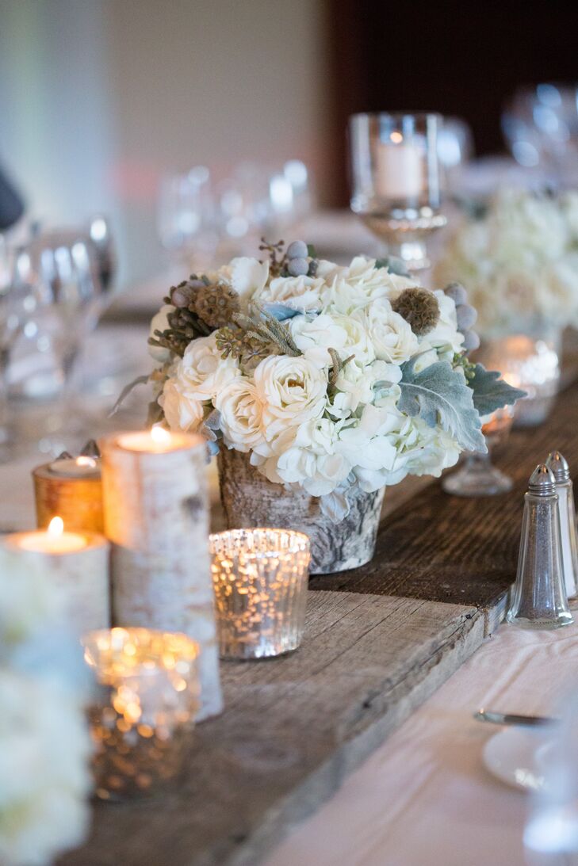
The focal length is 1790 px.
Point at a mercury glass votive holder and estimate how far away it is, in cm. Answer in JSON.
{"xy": [139, 707], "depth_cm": 99.5}
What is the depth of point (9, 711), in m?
0.92
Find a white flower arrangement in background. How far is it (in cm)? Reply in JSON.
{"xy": [323, 371], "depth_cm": 125.5}
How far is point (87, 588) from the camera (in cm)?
105.4
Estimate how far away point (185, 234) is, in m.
2.54
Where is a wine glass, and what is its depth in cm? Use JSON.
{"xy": [63, 314], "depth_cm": 183.8}
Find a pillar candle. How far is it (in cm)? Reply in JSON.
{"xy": [161, 541], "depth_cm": 106.3}
